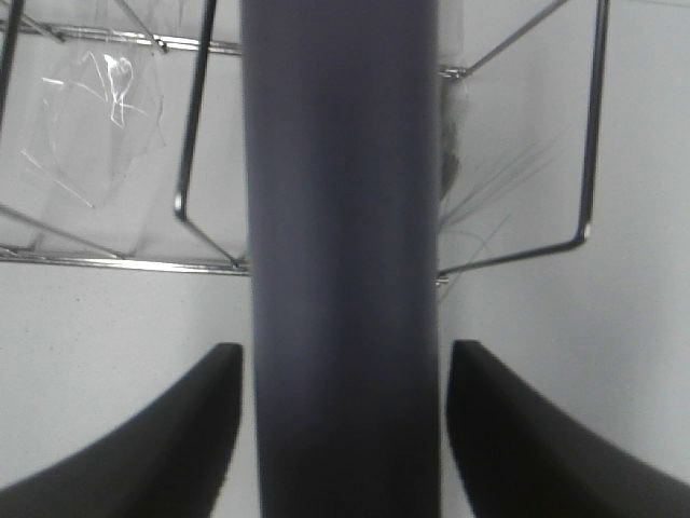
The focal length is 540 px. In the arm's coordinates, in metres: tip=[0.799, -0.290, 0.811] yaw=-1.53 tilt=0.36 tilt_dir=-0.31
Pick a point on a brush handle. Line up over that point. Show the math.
Brush handle: at (340, 271)
Where the gripper would land: (346, 380)
Gap right in the picture: about -0.005 m
Gap up in the picture: about 0.025 m
Picture right, in the arm's axes = (cos(yaw), sin(yaw)) = (cos(-1.53), sin(-1.53)) = (0.041, -0.999)
Picture up, in the arm's axes = (-sin(yaw), cos(yaw)) = (0.999, 0.041)
Move = gap right * picture right + gap up * picture up = -0.005 * (0.041, -0.999) + 0.025 * (0.999, 0.041) = (0.025, 0.006) m
Target = tip + move = (0.799, -0.290) + (0.025, 0.006) = (0.824, -0.284) m
Distance to move = sqrt(0.025^2 + 0.006^2) = 0.026 m
Lined up before moving (within 0.02 m)? 0.026 >= 0.02, so no
